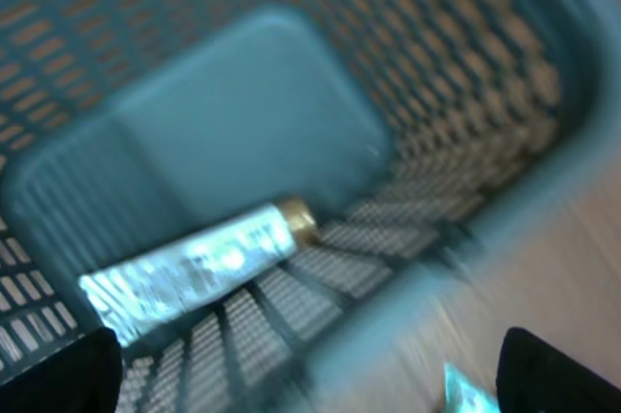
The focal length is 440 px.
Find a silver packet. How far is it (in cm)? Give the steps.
Location: (200, 267)
Endpoints: (98, 313), (315, 230)
Apparent size = √((315 − 98)² + (313 − 230)²) = 232 px
Real size ≈ 22.0 cm
Depth = focal length × real size / apparent size = 440 × 22.0 / 232 = 41.7 cm
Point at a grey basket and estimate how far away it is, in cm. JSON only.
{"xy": [516, 35], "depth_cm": 27.9}
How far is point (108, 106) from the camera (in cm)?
43.5
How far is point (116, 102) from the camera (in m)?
0.437
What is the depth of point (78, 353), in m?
0.082
